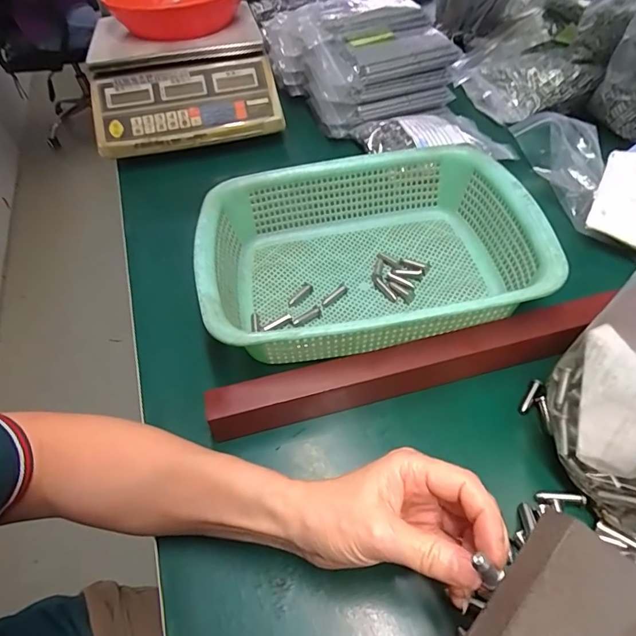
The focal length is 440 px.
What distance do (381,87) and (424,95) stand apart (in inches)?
2.79

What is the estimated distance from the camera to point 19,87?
172.2 centimetres

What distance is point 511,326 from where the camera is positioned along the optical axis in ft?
1.192

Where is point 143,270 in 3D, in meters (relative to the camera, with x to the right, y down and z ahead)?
(-0.195, -0.053, 0.489)

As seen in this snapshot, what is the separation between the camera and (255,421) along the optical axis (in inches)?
13.33

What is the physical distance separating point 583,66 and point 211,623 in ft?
2.578

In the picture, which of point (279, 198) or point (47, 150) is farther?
point (47, 150)

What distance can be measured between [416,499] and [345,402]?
123 mm

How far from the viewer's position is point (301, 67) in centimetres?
66.1

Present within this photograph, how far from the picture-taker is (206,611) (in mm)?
275

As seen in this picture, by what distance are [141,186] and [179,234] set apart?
0.412 feet

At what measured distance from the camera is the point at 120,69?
0.583 m

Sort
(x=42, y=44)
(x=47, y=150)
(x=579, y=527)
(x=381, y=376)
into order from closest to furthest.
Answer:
(x=579, y=527)
(x=381, y=376)
(x=42, y=44)
(x=47, y=150)

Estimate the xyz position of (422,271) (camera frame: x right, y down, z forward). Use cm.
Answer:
(10.7, -4.7, 44.6)

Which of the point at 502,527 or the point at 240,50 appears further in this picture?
the point at 240,50

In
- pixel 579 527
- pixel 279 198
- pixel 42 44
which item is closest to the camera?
pixel 579 527

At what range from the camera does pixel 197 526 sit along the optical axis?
0.275 m

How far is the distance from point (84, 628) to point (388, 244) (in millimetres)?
472

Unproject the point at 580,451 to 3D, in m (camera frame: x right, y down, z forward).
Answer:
(0.171, 0.087, 0.284)

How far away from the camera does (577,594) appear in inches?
6.98

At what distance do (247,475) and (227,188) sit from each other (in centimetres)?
29.3

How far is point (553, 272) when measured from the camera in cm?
33.5

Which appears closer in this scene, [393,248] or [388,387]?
[388,387]
